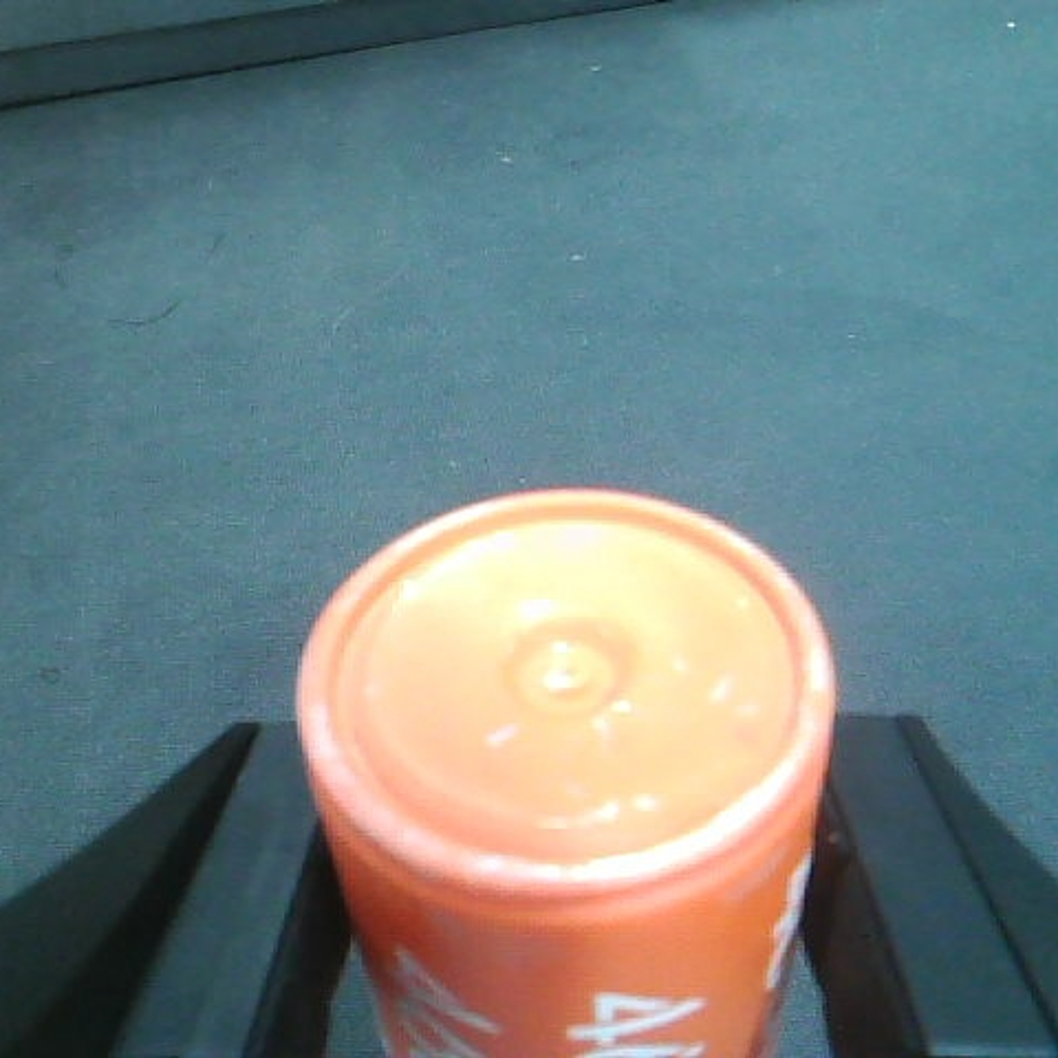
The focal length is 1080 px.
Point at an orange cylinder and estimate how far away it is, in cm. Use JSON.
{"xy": [567, 693], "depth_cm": 9.0}
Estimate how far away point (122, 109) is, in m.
0.834
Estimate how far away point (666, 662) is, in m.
0.092
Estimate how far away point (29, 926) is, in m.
0.074
